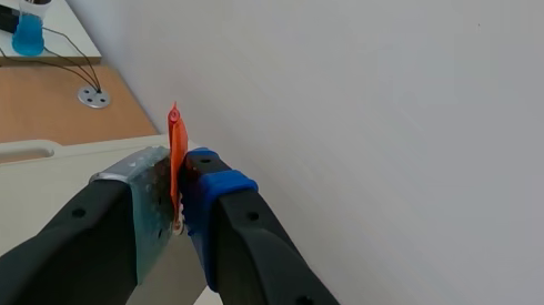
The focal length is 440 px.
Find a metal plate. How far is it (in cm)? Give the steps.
Pixel: (89, 97)
Opposite edges: (78, 97), (109, 97)
Size in the image = 109 − 78 = 31 px
True size ≈ 7.0 cm
Depth = focal length × true size / size in the image = 440 × 7.0 / 31 = 99.4 cm
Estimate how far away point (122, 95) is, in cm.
103.7
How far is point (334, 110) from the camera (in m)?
0.632
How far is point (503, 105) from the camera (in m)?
0.467
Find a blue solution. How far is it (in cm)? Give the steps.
Pixel: (28, 40)
Opposite edges: (28, 13), (28, 54)
Size in the image = 54 − 13 = 41 px
True size ≈ 9.1 cm
Depth = focal length × true size / size in the image = 440 × 9.1 / 41 = 97.7 cm
